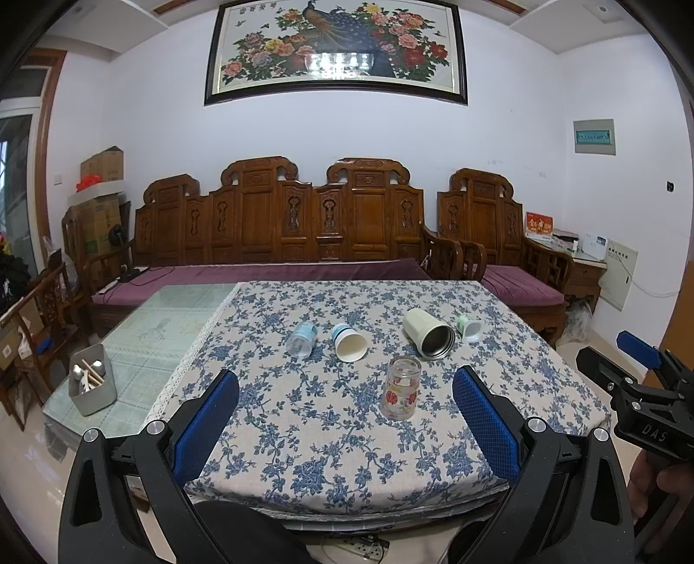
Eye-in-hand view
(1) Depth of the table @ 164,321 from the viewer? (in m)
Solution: It's roughly 0.721 m from the lens.
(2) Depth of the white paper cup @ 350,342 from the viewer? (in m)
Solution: It's roughly 0.581 m from the lens.
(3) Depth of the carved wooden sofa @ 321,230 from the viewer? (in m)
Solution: It's roughly 1.629 m from the lens.
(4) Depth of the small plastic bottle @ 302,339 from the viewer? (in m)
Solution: It's roughly 0.584 m from the lens.
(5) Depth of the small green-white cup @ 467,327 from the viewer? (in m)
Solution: It's roughly 0.641 m from the lens.
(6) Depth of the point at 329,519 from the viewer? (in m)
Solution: It's roughly 0.302 m from the lens.
